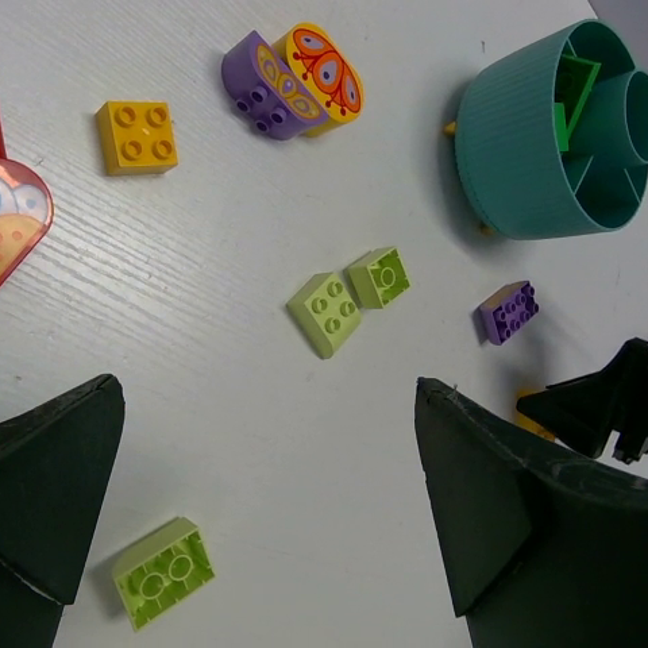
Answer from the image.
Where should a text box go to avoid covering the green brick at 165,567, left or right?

right

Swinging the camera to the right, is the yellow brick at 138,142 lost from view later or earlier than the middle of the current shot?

earlier

